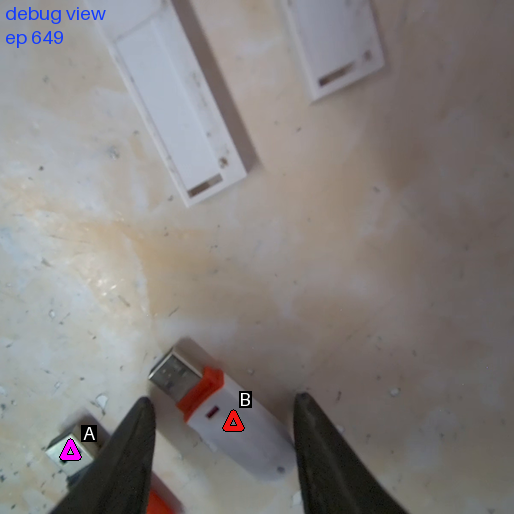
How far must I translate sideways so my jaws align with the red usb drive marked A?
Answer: left 2.0 in
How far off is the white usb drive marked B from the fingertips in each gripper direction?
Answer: right 0.1 in, down 0.0 in, back 0.1 in
